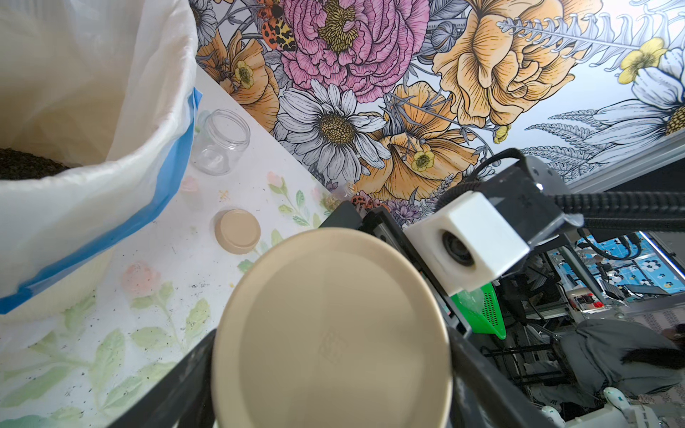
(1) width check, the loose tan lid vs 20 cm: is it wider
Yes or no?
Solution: No
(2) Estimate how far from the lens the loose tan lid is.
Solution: 45.8 cm
